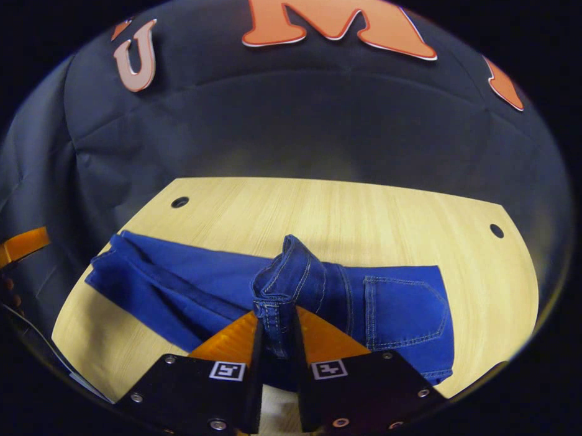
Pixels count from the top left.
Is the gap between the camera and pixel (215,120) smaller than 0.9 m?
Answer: Yes
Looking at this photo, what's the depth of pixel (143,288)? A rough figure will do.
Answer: 0.27 m
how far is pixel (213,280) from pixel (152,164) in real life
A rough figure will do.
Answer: 0.64 m
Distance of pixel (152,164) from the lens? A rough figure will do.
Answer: 0.62 m
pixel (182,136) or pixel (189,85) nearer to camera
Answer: Pixel (189,85)
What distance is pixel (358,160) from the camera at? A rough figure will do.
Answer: 0.47 m
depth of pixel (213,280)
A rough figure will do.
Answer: 0.29 m
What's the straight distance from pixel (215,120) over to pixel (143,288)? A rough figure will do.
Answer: 0.48 m
